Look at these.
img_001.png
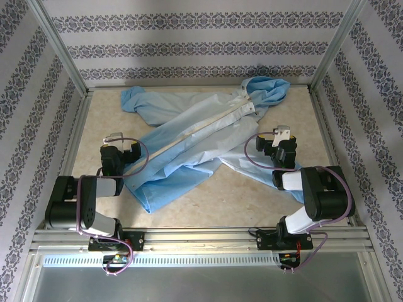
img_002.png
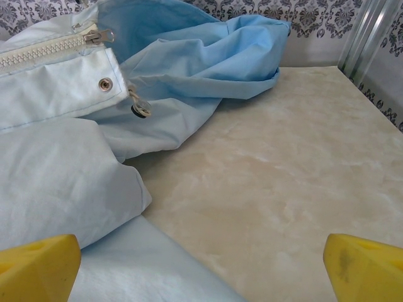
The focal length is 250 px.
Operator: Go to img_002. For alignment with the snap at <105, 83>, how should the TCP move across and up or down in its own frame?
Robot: left 0.080 metres / up 0.036 metres
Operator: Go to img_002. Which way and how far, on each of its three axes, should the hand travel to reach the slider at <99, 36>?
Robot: left 0.087 metres / up 0.071 metres / forward 0.162 metres
